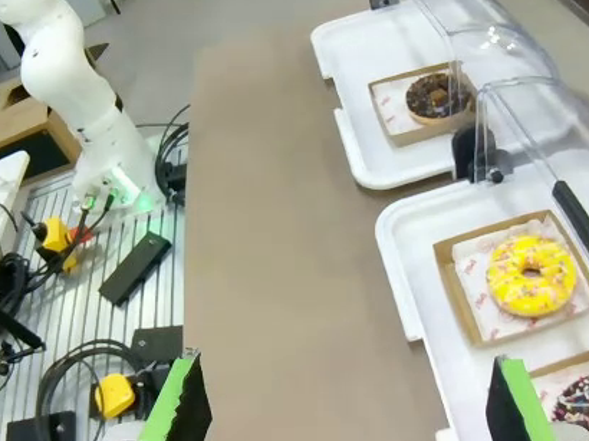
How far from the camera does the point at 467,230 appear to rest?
57.6cm

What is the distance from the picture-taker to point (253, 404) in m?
0.534

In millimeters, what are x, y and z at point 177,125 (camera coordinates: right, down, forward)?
(-268, -215, 1156)

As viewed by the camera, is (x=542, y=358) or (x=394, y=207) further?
(x=394, y=207)

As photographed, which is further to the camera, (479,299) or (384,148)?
(384,148)

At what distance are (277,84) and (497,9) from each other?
1.428 feet

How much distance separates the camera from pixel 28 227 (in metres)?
1.090

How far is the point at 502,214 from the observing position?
56.9cm

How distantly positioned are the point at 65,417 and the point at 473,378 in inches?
24.78

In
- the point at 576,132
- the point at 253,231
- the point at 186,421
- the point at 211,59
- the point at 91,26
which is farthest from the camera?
the point at 91,26

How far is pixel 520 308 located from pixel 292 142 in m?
0.433

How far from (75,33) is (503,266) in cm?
76.7

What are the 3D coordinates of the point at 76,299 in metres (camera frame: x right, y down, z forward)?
(-0.408, 0.146, 0.911)

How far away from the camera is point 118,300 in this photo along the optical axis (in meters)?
0.866

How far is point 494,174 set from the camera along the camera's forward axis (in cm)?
56.9

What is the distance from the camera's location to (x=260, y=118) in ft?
2.778

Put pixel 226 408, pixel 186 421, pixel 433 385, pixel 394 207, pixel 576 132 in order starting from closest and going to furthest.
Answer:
pixel 186 421, pixel 576 132, pixel 433 385, pixel 226 408, pixel 394 207

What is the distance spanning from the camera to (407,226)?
601 mm

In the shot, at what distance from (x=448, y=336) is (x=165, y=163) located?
0.717m

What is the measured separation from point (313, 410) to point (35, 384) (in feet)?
1.885

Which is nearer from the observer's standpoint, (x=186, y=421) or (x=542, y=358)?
(x=186, y=421)

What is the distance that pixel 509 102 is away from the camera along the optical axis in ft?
1.457

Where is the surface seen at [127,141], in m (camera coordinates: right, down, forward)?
(-0.326, -0.153, 0.974)
